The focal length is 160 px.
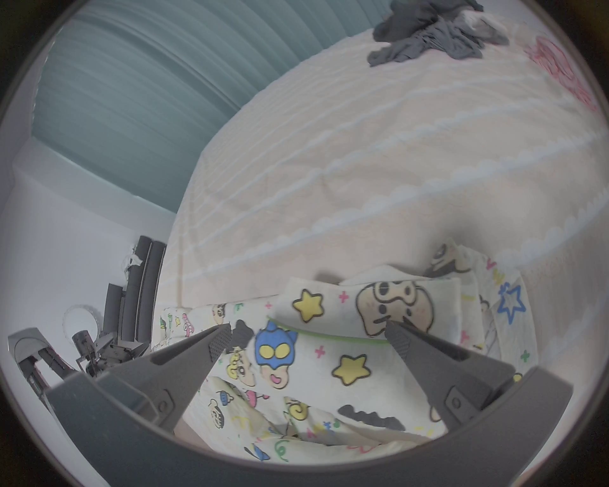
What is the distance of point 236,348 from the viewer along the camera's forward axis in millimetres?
161

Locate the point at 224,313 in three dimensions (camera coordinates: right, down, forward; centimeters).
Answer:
(-11.1, 9.6, 20.4)

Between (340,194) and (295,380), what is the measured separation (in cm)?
17.3

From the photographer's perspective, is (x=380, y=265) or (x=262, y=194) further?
(x=262, y=194)

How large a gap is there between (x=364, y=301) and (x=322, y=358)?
0.046 meters

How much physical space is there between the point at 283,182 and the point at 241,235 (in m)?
0.105

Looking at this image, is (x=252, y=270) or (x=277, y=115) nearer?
(x=252, y=270)

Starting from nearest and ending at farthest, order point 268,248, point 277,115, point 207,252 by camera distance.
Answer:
point 268,248 < point 207,252 < point 277,115

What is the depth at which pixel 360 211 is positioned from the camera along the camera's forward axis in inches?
5.85

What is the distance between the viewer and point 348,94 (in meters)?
0.235

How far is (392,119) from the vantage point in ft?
0.529

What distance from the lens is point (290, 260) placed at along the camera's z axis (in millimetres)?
178

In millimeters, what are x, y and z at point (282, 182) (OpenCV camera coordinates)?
(-32, -91, 237)

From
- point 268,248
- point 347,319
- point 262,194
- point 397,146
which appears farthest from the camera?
point 262,194

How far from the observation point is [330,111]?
0.241m

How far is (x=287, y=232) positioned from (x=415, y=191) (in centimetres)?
14.1

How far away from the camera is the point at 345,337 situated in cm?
9.3

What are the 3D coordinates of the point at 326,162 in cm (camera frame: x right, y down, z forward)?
(2.9, -10.6, 19.9)

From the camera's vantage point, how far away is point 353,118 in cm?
20.2

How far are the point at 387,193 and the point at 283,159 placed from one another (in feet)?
0.640

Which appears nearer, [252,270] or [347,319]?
[347,319]

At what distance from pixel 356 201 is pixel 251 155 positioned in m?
0.324

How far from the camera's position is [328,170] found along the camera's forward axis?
191 mm
